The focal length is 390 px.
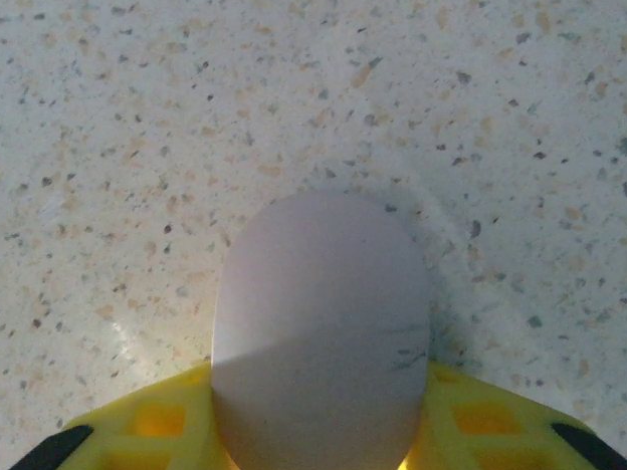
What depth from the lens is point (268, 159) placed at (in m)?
0.098

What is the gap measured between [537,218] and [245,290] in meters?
0.069

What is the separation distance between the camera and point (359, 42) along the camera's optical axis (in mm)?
95

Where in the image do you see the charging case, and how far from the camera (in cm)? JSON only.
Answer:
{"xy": [322, 323], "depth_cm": 6.9}

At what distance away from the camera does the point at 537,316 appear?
92 millimetres

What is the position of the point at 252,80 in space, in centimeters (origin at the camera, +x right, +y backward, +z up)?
(-1.5, -9.8, 3.9)

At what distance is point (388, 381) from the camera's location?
0.069m

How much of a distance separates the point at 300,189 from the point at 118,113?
0.053 meters

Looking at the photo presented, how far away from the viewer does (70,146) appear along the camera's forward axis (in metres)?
0.104

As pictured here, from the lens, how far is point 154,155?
10.2 centimetres

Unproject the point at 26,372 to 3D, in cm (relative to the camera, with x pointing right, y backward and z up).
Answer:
(-7.9, -10.6, -3.8)

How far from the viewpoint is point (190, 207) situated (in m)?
0.101

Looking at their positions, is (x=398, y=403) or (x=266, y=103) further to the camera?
(x=266, y=103)

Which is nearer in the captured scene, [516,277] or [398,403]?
[398,403]

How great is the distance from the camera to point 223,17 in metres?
0.099

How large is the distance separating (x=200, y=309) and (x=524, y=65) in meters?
0.098

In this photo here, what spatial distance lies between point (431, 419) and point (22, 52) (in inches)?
5.24

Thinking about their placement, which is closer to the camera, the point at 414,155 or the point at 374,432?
the point at 374,432
